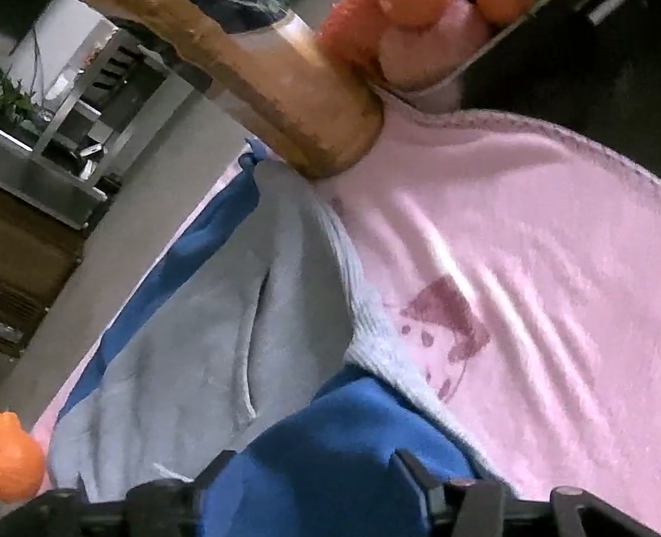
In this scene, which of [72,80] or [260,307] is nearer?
[260,307]

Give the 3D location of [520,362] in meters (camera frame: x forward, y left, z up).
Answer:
(0.216, -0.090, -0.042)

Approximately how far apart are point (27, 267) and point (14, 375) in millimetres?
741

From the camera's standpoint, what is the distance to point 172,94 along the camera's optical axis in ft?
6.933

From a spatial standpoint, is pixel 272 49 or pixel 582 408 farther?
pixel 272 49

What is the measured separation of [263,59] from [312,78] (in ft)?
0.129

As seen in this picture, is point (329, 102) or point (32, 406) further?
point (32, 406)

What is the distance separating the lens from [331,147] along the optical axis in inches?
14.39

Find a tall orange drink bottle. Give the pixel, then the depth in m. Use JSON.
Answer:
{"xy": [219, 30], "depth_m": 0.286}

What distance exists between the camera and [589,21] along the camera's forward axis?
29.3 centimetres

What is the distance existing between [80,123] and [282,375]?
2.217 metres

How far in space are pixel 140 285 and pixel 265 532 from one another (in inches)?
14.21

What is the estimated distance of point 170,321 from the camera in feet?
1.347

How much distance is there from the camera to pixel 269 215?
0.383 m

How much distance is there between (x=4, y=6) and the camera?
5.299ft

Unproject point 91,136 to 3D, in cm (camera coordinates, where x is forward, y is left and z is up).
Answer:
(208.4, 112.8, 67.4)

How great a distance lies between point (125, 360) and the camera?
17.47 inches

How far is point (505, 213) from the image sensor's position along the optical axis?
26.4cm
